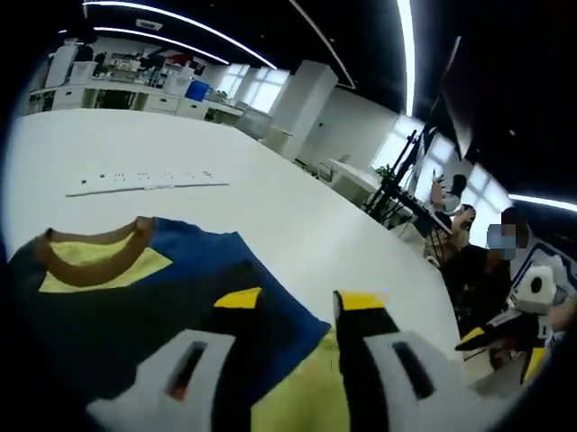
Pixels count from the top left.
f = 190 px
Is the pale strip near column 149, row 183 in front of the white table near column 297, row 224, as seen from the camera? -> Yes.
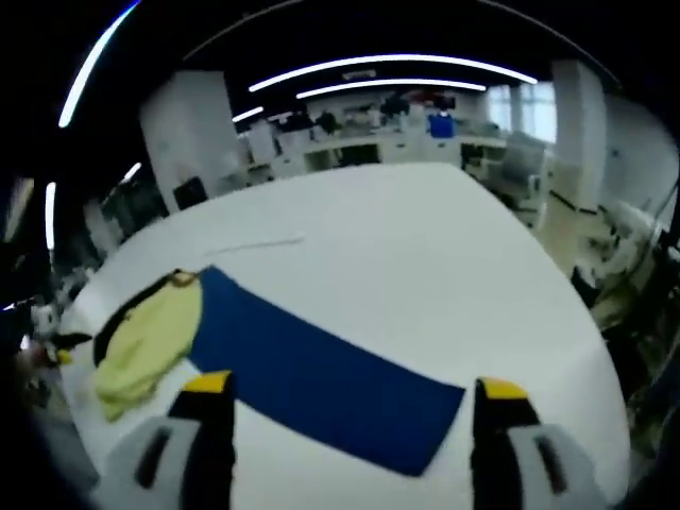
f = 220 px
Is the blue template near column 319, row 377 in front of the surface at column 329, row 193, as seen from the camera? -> Yes.
